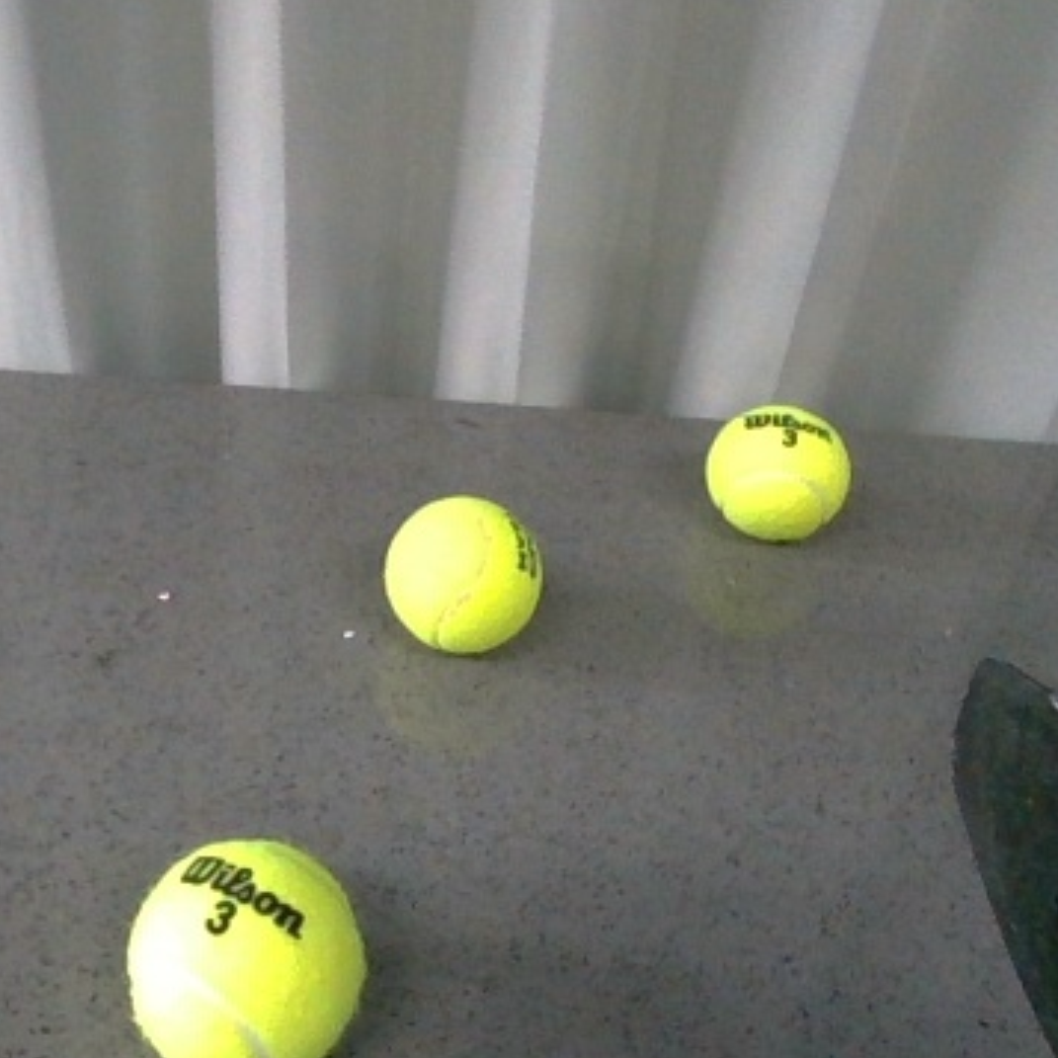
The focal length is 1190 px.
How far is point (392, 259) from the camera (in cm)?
69.3
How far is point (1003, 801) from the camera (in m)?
0.093
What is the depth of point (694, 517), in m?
0.628
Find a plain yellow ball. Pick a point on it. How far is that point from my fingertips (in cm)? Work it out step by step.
Where the fingertips would meet: at (458, 707), depth ~ 10.2 cm
Plain yellow ball: at (780, 457), depth ~ 57.9 cm
Ahead = object depth - fingertip depth = 57.9 - 10.2 = 47.7 cm
Right of the fingertips ~ 20.0 cm
Down from the fingertips ~ -2.2 cm
Distance = sqrt(ahead**2 + right**2 + down**2) = sqrt(47.7**2 + 20.0**2 + (-2.2)**2) = 51.8 cm
